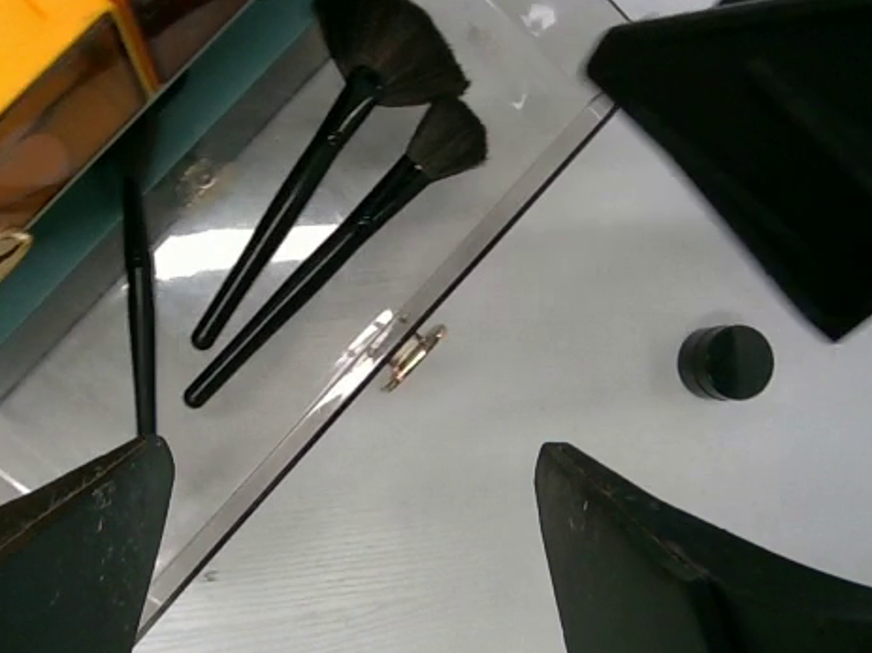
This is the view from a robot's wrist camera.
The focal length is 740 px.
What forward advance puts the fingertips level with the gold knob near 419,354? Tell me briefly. About 20.2 cm, forward only.
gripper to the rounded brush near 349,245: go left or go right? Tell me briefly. Looks like left.
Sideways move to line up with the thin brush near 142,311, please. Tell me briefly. Probably 12.2 cm left.
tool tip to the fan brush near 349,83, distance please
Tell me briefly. About 24.0 cm.
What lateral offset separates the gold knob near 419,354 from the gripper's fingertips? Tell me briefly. About 2.7 cm right.
